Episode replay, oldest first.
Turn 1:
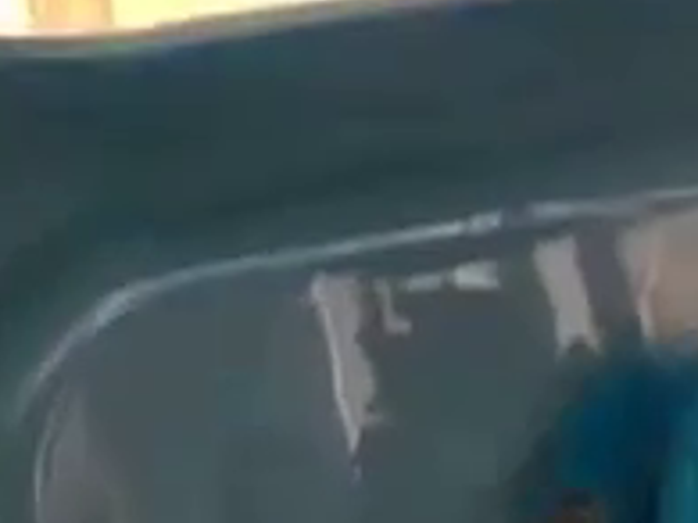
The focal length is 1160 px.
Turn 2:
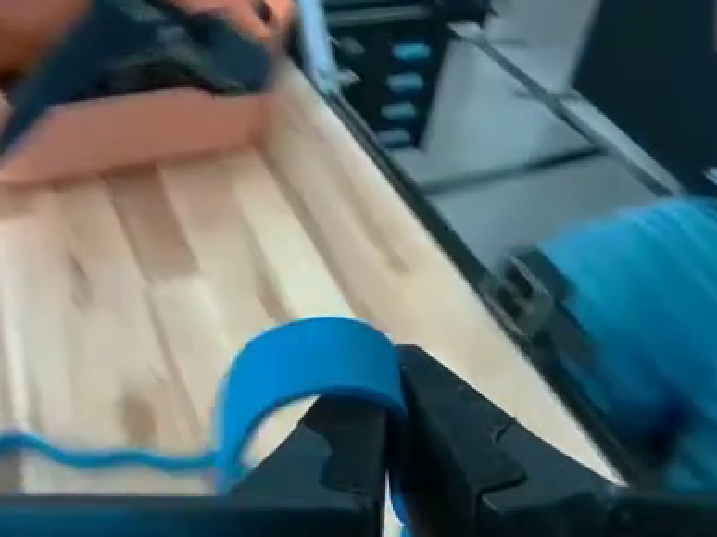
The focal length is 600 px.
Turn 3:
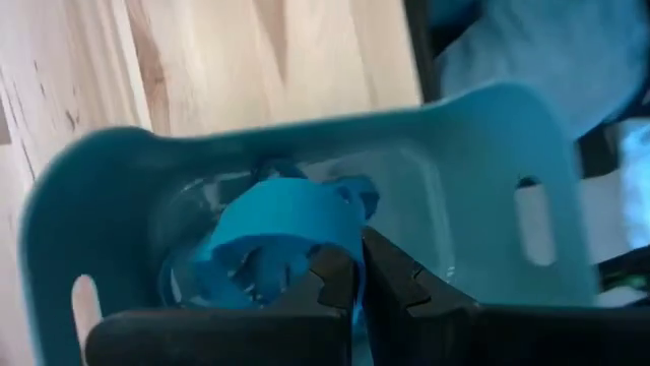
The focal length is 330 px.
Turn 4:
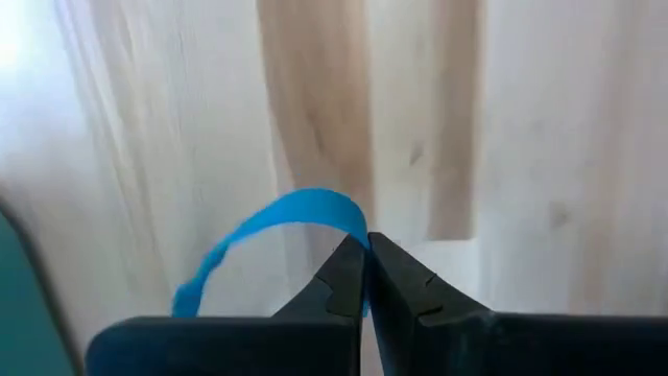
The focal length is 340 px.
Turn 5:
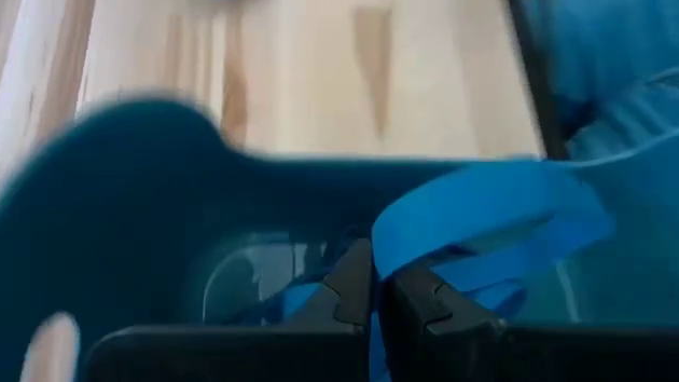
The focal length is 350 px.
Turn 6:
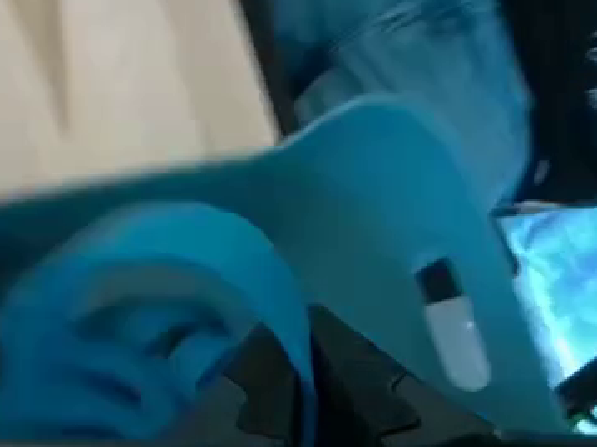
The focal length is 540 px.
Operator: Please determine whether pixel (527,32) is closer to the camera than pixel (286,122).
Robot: No
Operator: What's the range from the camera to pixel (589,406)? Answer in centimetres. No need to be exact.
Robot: It's roughly 43 centimetres from the lens.
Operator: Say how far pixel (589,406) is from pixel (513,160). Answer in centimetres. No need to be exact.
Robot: Around 26 centimetres.
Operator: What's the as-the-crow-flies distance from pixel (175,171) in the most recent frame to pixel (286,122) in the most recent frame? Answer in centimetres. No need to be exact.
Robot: Around 15 centimetres, point to point.
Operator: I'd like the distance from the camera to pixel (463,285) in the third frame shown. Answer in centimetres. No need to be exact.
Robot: Estimated at 28 centimetres.
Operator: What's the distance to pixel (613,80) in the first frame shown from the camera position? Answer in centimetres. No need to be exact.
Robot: About 16 centimetres from the camera.
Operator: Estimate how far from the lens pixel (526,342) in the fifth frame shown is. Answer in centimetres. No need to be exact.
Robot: Depth: 3 centimetres.
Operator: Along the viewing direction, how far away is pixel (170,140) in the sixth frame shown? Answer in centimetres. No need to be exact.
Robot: The camera is 28 centimetres from pixel (170,140) in the sixth frame shown.
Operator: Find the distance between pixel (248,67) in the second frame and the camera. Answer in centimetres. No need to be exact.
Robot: That's 25 centimetres.
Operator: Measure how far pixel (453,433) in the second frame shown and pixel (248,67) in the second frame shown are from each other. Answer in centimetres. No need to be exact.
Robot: Roughly 21 centimetres in a straight line.
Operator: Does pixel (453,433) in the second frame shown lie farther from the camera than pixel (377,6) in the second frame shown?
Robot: No
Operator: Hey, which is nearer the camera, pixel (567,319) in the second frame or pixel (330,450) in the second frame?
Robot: Pixel (330,450) in the second frame is in front.
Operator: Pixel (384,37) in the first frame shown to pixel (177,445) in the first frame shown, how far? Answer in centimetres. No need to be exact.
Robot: Close to 9 centimetres.
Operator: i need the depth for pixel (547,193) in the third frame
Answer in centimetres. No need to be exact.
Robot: Approximately 20 centimetres.
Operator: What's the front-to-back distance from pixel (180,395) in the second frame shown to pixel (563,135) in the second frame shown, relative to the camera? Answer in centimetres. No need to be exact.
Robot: Looks like 183 centimetres.
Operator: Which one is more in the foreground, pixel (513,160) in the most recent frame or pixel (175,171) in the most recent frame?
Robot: That's pixel (175,171) in the most recent frame.
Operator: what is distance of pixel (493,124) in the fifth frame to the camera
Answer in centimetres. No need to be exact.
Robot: Approximately 27 centimetres.
